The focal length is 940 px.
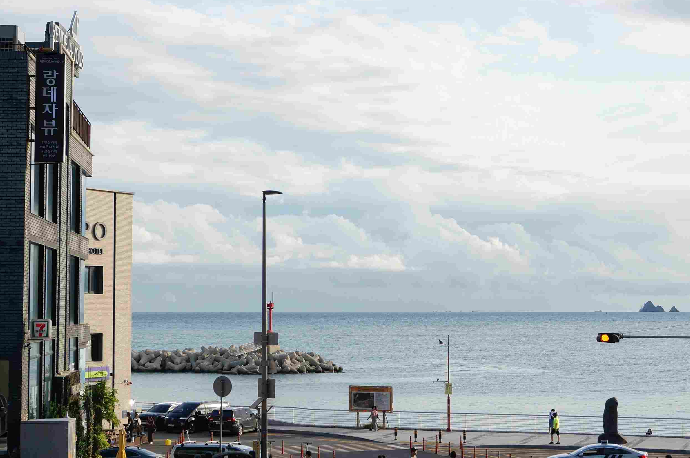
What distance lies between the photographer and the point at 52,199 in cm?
3250

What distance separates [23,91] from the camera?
27532 millimetres

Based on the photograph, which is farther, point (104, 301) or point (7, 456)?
point (104, 301)

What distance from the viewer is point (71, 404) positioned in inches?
1259

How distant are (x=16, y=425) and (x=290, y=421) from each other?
152 ft

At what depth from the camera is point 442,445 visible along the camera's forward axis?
49162 mm

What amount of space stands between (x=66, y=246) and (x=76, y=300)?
3.69 m

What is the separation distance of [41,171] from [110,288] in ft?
79.1

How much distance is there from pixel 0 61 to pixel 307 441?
2930 cm

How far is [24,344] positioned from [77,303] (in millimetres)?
9650

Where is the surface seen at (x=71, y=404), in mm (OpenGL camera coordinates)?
(-9258, -5947, -31953)

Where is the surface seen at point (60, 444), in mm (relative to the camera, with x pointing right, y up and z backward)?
(-7998, -6068, -26584)

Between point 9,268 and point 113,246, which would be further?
point 113,246

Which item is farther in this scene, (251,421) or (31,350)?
(251,421)

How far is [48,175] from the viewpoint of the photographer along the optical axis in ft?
104

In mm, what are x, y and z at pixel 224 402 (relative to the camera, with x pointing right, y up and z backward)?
(-10175, -14623, -79190)

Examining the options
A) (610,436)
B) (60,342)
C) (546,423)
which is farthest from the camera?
(546,423)

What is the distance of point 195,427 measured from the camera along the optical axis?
53635 mm

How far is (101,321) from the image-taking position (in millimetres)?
53206

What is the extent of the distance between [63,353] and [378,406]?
2942cm

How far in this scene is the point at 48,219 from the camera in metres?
31.3

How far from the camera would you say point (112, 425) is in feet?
114

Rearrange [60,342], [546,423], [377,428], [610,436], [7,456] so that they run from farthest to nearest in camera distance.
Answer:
1. [546,423]
2. [377,428]
3. [610,436]
4. [60,342]
5. [7,456]
